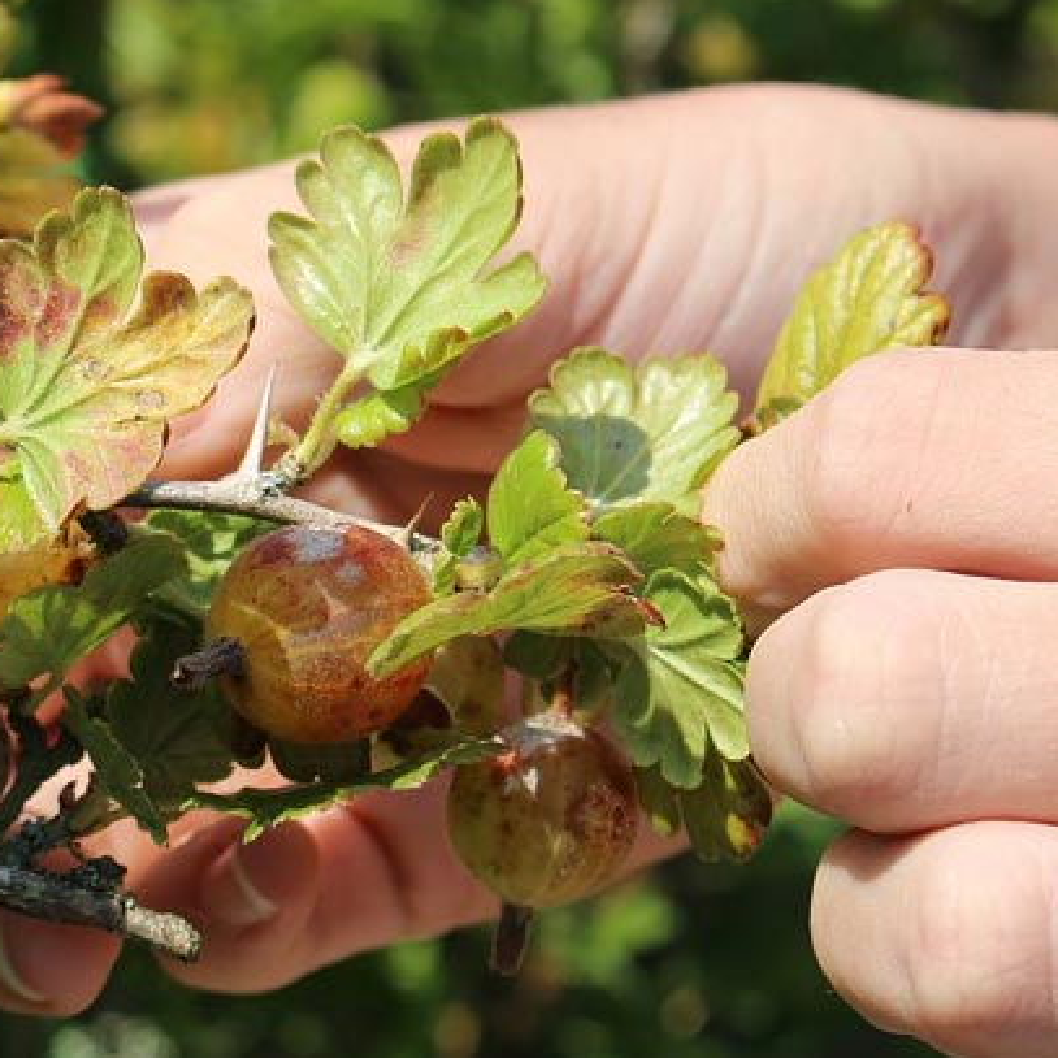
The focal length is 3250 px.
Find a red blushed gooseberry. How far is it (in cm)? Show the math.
Location: (318, 630)
Endpoints: (308, 742), (328, 526)
Size in the image = sqrt((328 - 308)^2 + (742 - 526)^2) = 217 px
True size: about 1.8 cm
Distance = focal length * true size / size in the image = 3250 * 1.8 / 217 = 27.0 cm
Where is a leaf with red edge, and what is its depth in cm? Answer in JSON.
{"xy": [74, 370], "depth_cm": 26.4}
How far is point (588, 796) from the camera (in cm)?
28.4
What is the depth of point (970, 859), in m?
0.266
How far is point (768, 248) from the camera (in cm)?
39.2
